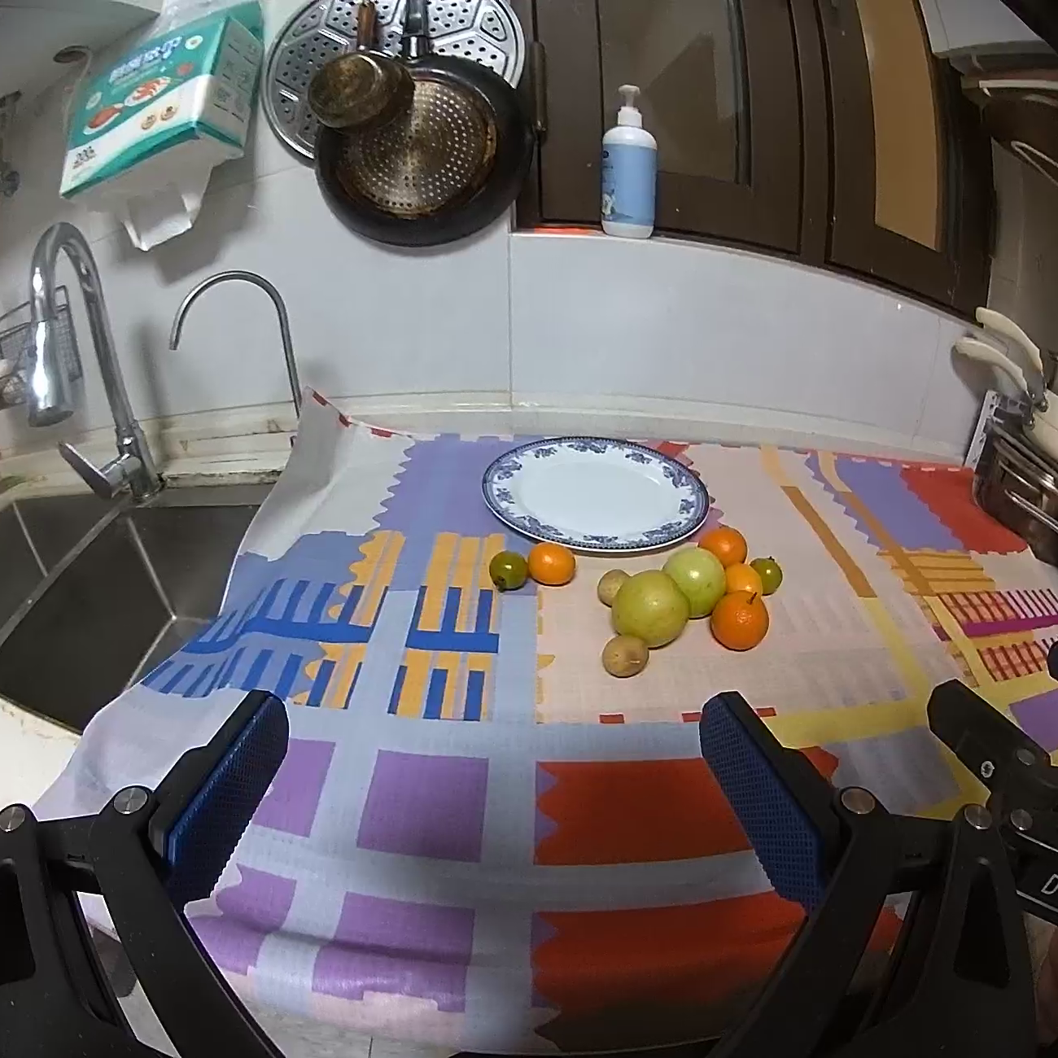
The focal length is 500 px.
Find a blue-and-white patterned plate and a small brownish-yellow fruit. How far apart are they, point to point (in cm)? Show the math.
Blue-and-white patterned plate: pixel (588, 494), depth ≈ 47.8 cm
Small brownish-yellow fruit: pixel (623, 655), depth ≈ 28.9 cm
Offset across the image ≈ 11.9 cm
Depth offset = 47.8 - 28.9 = 18.9 cm
Total distance = √(offset across the image² + depth offset²) = √(11.9² + 18.9²) = 22.3 cm
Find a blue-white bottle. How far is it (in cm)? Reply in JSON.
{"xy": [628, 148], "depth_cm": 38.1}
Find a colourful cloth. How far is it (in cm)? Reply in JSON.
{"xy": [492, 846], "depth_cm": 21.2}
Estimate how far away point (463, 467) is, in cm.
53.3
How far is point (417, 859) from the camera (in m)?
0.21
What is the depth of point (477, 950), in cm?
16.8
